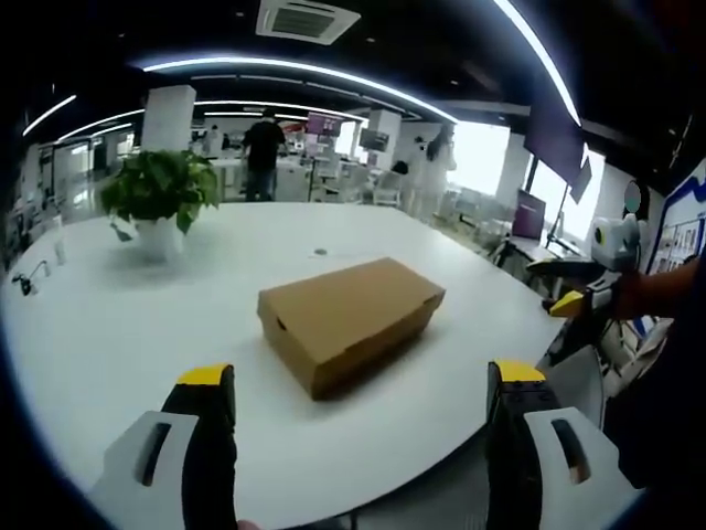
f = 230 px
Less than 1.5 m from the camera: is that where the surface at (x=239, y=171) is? No.
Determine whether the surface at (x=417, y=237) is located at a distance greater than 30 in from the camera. Yes.
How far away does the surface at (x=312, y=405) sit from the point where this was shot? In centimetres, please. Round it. 27 cm.
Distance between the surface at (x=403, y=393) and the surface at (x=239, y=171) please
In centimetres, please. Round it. 326 cm.
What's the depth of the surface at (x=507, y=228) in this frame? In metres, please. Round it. 2.11 m.
